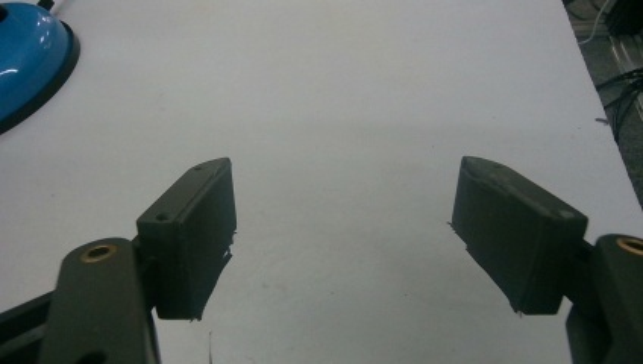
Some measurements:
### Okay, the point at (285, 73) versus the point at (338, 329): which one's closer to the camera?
the point at (338, 329)

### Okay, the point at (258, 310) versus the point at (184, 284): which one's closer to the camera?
the point at (184, 284)

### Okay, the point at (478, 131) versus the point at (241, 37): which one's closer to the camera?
the point at (478, 131)

